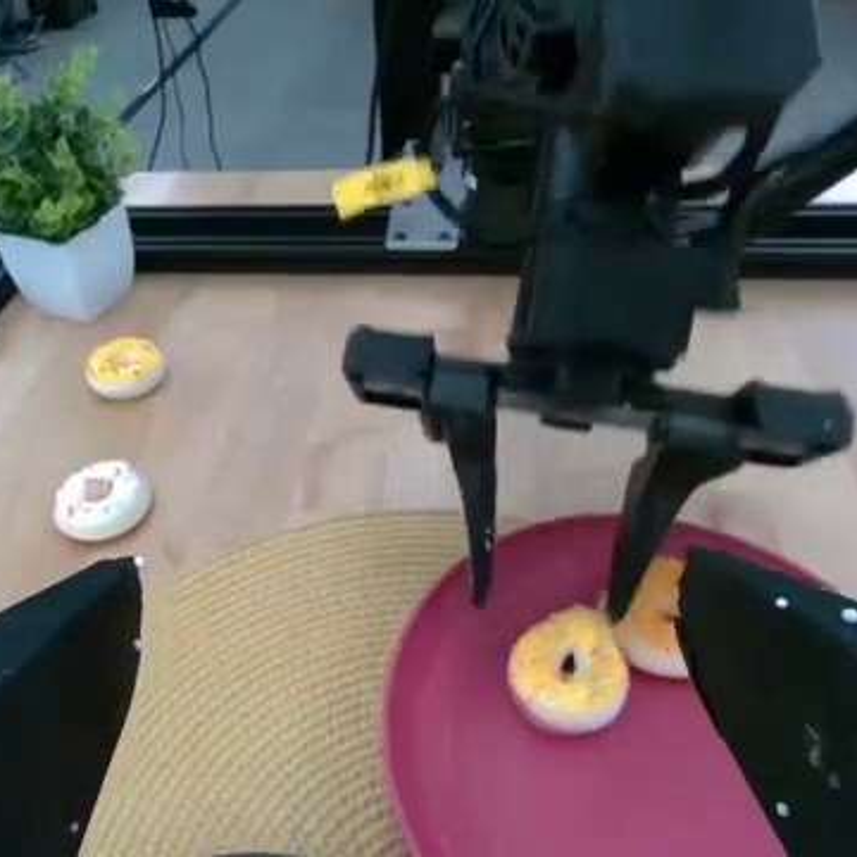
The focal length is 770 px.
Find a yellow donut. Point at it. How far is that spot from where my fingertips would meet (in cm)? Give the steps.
Where the fingertips would meet: at (404, 571), depth ≈ 11.0 cm
Yellow donut: at (567, 667), depth ≈ 29.2 cm
Forward = object depth − fingertip depth = 29.2 − 11.0 = 18.2 cm
Right of the fingertips ≈ 7.9 cm
Down from the fingertips ≈ 6.9 cm
Total distance = √(forward² + right² + down²) = √(18.2² + 7.9² + 6.9²) = 21.0 cm
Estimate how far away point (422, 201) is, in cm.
59.3
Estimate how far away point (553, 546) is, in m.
0.335
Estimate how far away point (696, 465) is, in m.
0.271
